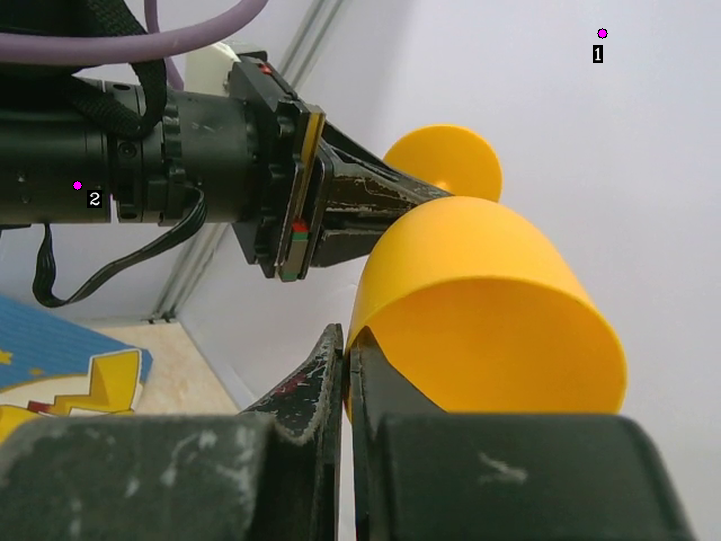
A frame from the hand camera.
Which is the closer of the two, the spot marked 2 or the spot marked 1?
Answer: The spot marked 2
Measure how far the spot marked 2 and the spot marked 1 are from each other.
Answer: 48.0 centimeters
